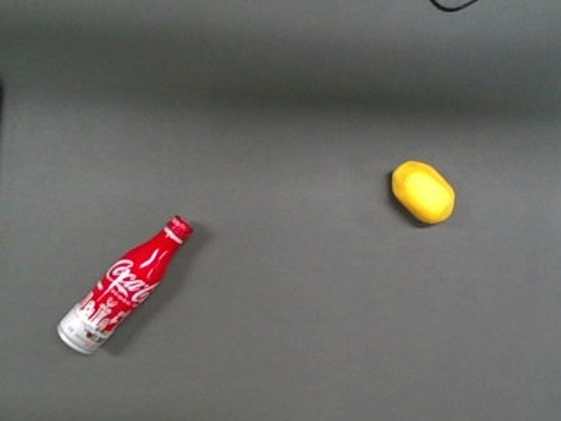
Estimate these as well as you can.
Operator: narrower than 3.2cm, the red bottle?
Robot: no
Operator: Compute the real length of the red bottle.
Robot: around 19.3cm
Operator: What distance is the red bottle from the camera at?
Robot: around 62.6cm
